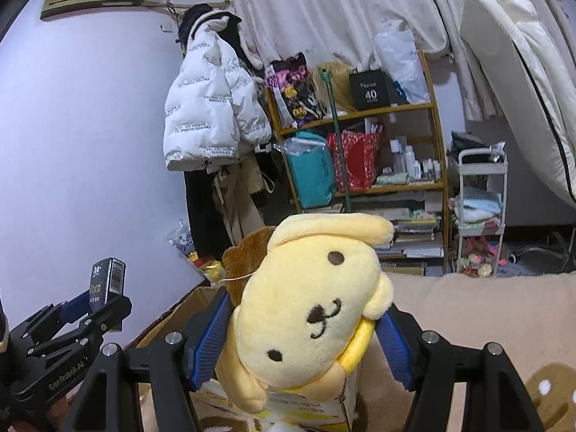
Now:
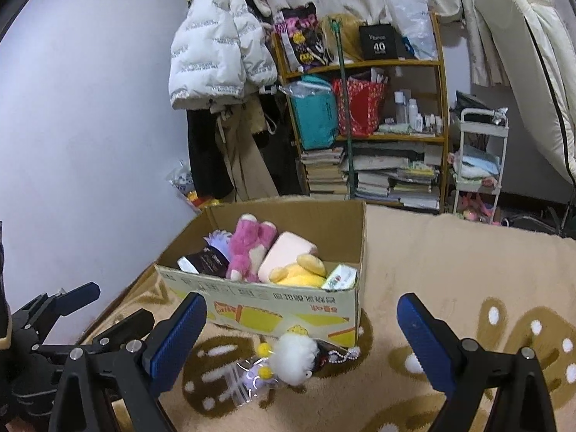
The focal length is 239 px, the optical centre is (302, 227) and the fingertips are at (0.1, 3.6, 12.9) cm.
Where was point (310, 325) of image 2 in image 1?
[302, 419]
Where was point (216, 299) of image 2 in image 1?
[207, 385]
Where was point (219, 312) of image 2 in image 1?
[211, 398]
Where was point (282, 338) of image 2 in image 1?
[275, 427]
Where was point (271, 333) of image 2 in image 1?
[265, 419]
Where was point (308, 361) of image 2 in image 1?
out of view
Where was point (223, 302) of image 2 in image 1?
[213, 392]
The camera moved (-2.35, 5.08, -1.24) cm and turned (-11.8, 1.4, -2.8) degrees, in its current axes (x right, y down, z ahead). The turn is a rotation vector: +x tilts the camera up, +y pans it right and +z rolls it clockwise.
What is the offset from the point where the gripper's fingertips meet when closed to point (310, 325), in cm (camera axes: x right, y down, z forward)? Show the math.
In image 1: (302, 419)
Lens distortion: too large to triangulate
Depth by eye ≈ 23.3 cm
Right of the camera ≈ 0.9 cm
Down from the camera ≈ 10.1 cm
Offset = (right, down, depth) − fingertips = (0.9, 10.1, 23.3) − (0.1, 3.6, 12.9) = (0.8, 6.5, 10.4) cm
Between the fingers? no
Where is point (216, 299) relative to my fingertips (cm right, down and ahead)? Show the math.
In image 1: (207, 385)
Lens distortion: too large to triangulate
Depth by eye ≈ 25.1 cm
Right of the camera ≈ -9.8 cm
Down from the camera ≈ 8.2 cm
Offset = (right, down, depth) − fingertips = (-9.8, 8.2, 25.1) − (0.1, 3.6, 12.9) = (-9.9, 4.6, 12.2) cm
Between the fingers? no
